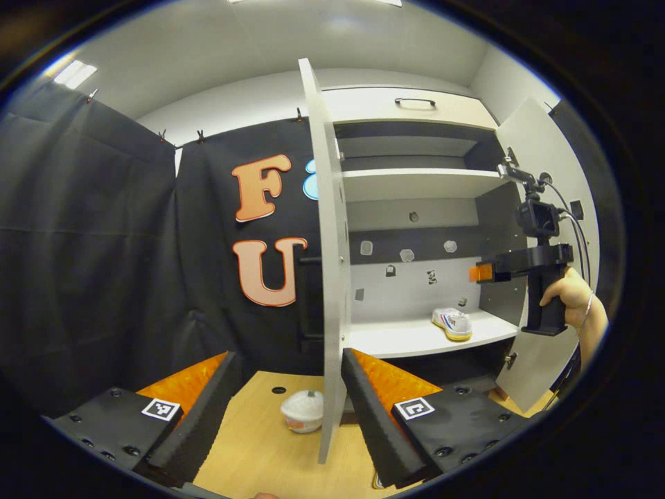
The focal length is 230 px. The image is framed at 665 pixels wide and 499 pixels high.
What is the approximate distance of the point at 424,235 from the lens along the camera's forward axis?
2.118 feet

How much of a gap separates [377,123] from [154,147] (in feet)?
3.504

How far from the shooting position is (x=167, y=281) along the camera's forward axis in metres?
0.804

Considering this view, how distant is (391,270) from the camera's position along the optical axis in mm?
655

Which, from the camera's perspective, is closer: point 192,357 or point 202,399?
point 202,399

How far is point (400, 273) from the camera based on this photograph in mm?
651

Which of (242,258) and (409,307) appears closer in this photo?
(409,307)

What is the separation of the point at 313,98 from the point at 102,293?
891 mm

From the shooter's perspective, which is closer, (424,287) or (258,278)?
(424,287)

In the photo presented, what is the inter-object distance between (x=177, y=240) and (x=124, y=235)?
345mm

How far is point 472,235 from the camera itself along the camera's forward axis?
0.625 meters

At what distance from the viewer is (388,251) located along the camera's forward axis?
2.162 ft

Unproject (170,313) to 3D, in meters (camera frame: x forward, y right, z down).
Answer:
(0.771, -0.720, 0.339)

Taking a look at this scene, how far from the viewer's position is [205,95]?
5.004 ft

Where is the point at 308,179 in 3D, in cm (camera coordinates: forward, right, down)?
(93.7, -9.7, -35.5)

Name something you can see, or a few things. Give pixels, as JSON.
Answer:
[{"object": "wooden table", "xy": [260, 457]}]

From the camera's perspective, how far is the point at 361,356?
135mm

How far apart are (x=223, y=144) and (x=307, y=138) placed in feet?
1.534
